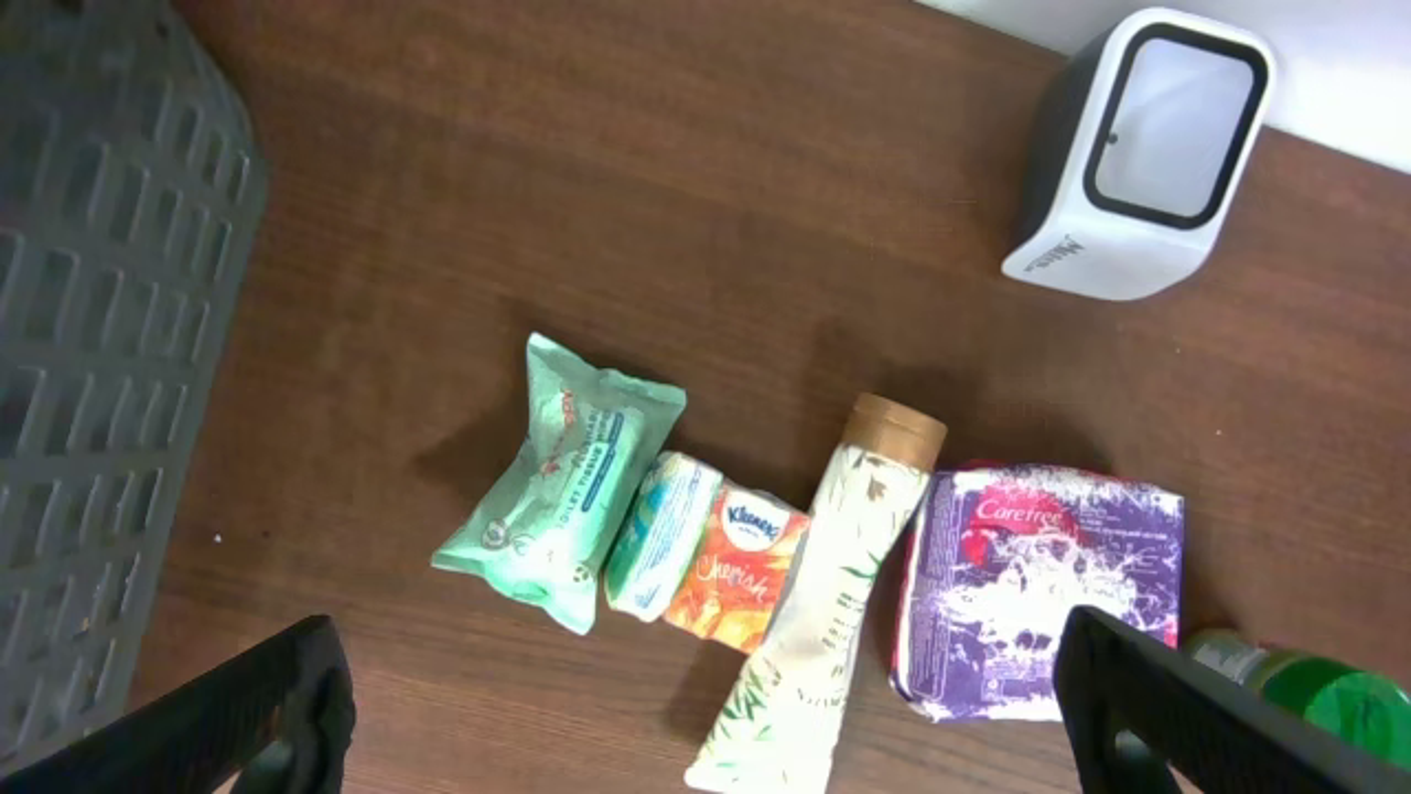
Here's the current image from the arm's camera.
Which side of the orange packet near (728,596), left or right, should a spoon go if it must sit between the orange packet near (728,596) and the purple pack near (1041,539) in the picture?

right

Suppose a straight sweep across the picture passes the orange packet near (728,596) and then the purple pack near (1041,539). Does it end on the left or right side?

right

